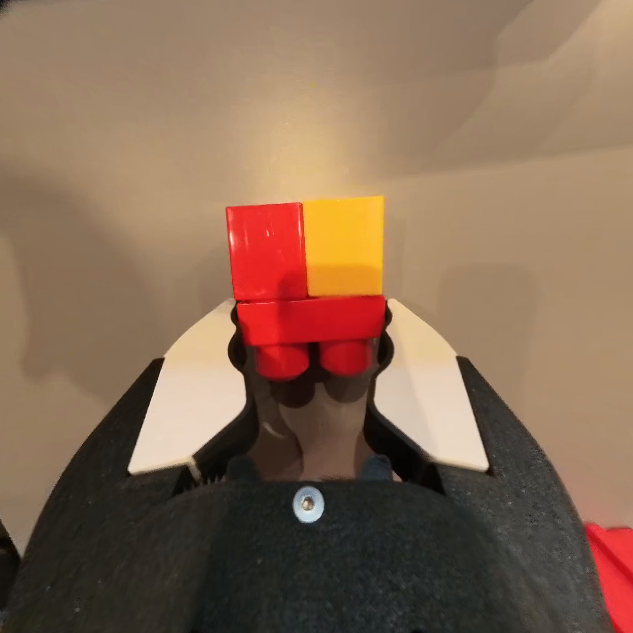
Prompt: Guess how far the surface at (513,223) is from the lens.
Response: Roughly 13.8 cm.

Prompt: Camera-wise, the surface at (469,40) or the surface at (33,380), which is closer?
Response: Pretty sure it's the surface at (469,40).

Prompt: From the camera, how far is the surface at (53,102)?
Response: Around 12.3 cm.

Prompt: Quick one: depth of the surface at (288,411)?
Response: Approximately 16.7 cm.

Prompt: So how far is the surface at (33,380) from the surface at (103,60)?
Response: approx 17.6 cm

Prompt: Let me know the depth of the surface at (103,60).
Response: 11.9 cm, roughly.

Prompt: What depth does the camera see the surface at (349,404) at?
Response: It's 16.6 cm away.

